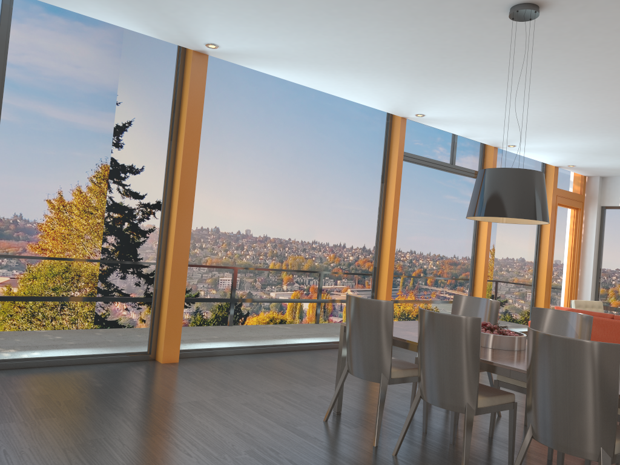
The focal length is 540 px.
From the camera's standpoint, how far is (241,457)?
3.21m

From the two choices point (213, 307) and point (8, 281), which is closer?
point (8, 281)

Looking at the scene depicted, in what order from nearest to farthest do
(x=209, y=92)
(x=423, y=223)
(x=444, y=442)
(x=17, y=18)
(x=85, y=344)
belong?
(x=444, y=442) → (x=17, y=18) → (x=85, y=344) → (x=209, y=92) → (x=423, y=223)

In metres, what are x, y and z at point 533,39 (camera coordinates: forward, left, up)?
(4.41, -1.84, 1.55)

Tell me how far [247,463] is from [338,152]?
4498 millimetres

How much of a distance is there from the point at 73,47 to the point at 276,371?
3.62m

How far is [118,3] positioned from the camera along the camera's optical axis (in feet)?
14.6

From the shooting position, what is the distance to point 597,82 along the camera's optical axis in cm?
528

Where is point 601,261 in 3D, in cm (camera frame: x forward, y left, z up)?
(1054, -572, -67)

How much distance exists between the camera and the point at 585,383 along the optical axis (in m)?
2.59

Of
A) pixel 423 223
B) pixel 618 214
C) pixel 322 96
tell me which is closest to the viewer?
pixel 322 96

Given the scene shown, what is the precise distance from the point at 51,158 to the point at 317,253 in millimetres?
3228

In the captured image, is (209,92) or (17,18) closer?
(17,18)

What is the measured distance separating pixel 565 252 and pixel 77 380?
918cm

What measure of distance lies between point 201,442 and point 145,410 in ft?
2.35

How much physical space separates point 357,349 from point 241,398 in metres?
1.19

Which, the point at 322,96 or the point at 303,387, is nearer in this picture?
the point at 303,387

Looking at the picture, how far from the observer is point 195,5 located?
4.35 meters

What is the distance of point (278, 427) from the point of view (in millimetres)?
3779

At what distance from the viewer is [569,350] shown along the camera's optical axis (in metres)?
2.62

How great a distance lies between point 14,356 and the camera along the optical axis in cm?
468

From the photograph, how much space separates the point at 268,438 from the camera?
3565 mm

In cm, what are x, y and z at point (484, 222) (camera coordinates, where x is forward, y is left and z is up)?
(870, -282, 9)
